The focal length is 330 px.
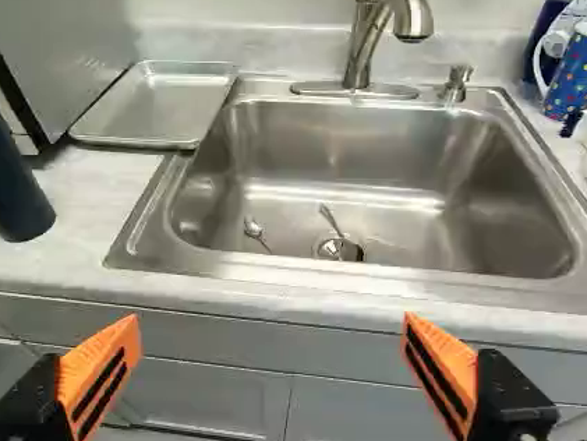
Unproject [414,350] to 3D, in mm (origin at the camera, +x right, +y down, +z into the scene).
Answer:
(60, 66, 166)

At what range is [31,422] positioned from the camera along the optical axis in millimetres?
94

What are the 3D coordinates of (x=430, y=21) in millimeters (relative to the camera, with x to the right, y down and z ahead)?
(171, -249, 453)

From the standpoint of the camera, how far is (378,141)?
731mm

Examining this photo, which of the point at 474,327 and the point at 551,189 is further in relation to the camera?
the point at 551,189

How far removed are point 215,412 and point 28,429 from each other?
0.71m

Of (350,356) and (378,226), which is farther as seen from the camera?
(378,226)

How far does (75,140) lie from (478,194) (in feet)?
2.51

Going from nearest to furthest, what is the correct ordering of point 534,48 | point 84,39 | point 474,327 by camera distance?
point 474,327 < point 84,39 < point 534,48

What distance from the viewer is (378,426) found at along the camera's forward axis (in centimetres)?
65.7

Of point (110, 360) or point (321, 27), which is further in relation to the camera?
point (321, 27)

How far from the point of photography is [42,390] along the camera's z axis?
106 mm

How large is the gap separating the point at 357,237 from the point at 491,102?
1.213 ft

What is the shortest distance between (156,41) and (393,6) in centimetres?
52.4

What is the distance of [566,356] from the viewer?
390 mm

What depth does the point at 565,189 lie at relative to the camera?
51.6 centimetres

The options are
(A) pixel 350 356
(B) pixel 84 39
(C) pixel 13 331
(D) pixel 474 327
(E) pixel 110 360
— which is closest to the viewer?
(E) pixel 110 360

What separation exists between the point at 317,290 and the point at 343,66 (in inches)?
22.51

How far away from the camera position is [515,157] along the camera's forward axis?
0.60 metres

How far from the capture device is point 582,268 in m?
0.42

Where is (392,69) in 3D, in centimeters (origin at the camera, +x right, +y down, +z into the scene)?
(21.0, -32.2, 76.0)

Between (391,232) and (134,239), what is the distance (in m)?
0.53

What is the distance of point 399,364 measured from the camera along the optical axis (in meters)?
0.44
